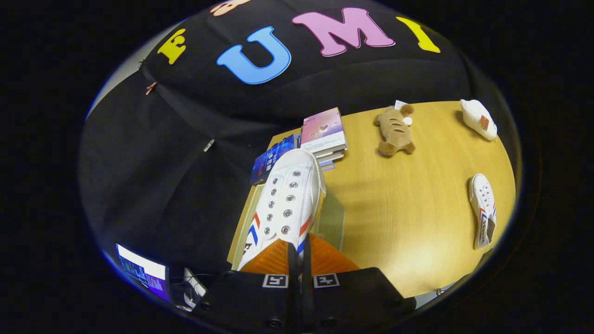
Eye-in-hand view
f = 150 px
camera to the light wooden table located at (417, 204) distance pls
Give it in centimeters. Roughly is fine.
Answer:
30
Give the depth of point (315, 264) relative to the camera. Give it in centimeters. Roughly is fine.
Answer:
9
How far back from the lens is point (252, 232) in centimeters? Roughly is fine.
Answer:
14
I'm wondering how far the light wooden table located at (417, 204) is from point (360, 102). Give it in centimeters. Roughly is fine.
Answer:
58
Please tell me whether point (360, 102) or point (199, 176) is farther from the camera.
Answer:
point (199, 176)
